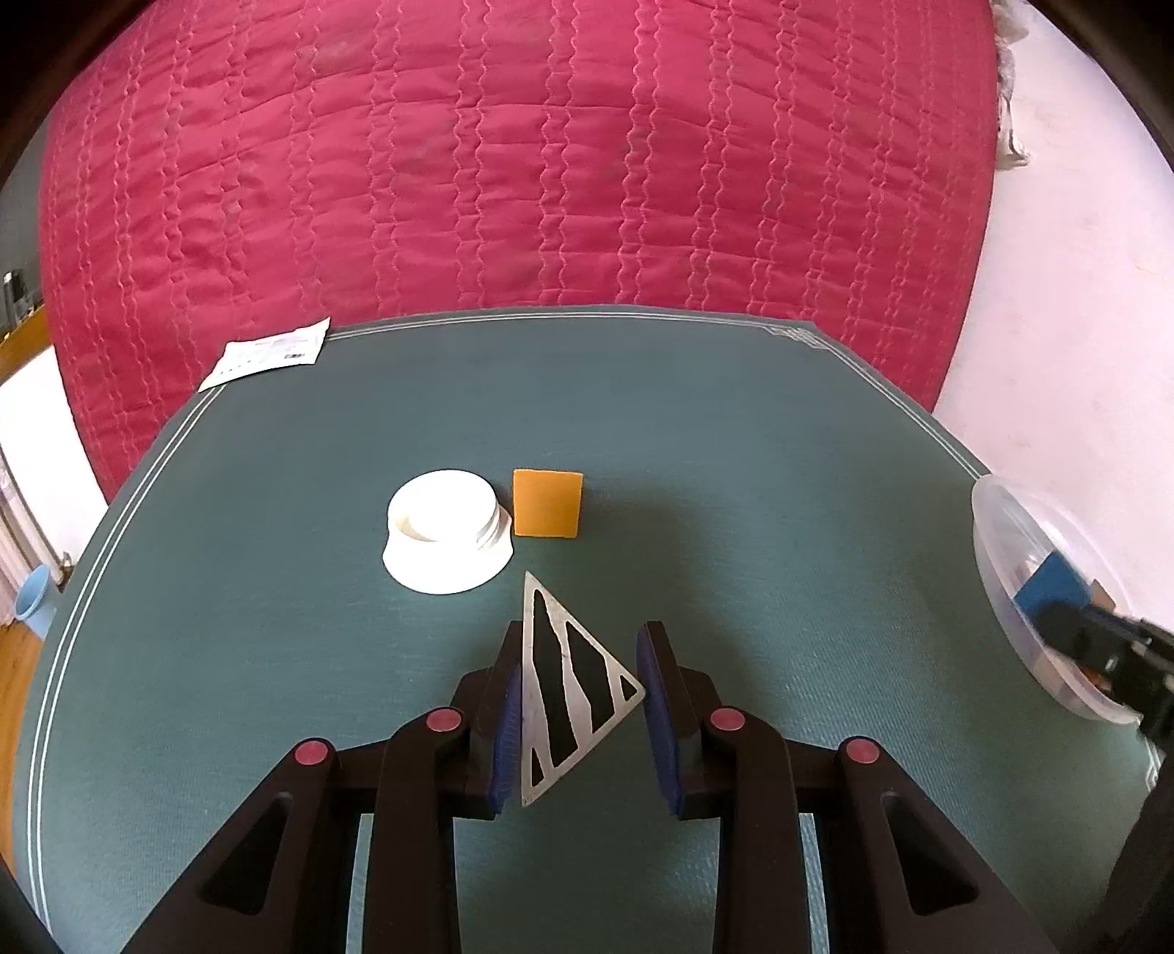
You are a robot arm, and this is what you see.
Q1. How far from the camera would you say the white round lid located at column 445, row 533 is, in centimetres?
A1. 18.4 cm

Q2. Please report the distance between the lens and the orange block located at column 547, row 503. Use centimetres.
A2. 20.3 cm

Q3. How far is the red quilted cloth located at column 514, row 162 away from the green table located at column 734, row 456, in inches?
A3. 16.5 in

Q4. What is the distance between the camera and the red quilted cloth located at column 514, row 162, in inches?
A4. 15.4 in

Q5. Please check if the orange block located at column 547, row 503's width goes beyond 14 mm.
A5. Yes

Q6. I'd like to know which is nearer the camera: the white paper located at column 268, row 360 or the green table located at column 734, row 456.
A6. The green table

